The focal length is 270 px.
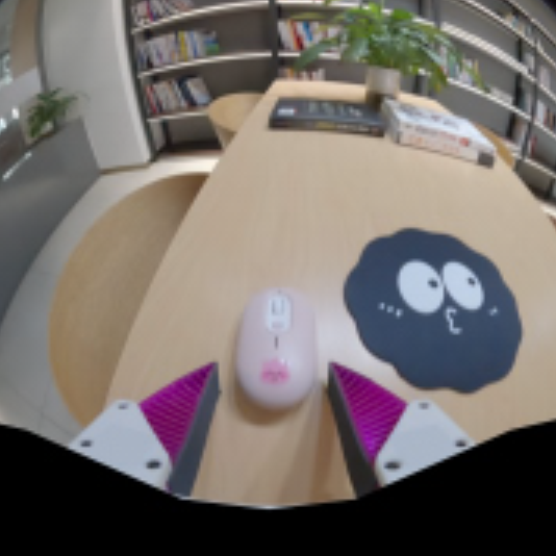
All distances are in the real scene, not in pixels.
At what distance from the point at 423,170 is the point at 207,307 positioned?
0.42 m

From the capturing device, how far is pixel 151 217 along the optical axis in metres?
0.45

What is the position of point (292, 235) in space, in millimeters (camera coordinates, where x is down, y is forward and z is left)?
(-48, 308, -16)

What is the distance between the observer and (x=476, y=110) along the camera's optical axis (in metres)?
1.56

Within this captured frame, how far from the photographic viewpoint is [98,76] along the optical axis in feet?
4.40

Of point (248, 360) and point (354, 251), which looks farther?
point (354, 251)

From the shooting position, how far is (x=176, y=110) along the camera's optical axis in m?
1.81

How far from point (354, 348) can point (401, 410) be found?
0.409 ft

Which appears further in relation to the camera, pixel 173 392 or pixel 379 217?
pixel 379 217

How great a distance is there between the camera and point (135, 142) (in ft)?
6.15

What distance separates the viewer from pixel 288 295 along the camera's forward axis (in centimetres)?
23.1

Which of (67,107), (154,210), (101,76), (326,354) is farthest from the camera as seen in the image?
(67,107)

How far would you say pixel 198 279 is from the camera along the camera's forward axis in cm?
27.2

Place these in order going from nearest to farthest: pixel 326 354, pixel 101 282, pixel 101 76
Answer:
pixel 326 354 < pixel 101 282 < pixel 101 76

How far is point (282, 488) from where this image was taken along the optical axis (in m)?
0.15

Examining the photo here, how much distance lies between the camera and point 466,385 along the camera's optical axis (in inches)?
7.36

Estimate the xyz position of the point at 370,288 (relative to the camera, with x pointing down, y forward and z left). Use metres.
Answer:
(0.011, 0.257, -0.090)

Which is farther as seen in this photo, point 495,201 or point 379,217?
point 495,201

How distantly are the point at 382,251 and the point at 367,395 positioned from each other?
0.20m

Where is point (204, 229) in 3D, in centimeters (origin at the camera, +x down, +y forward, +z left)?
(-5.8, 32.0, 8.9)

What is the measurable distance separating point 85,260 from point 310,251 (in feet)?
1.08

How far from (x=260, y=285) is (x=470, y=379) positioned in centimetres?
22.6

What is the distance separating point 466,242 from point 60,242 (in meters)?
2.23
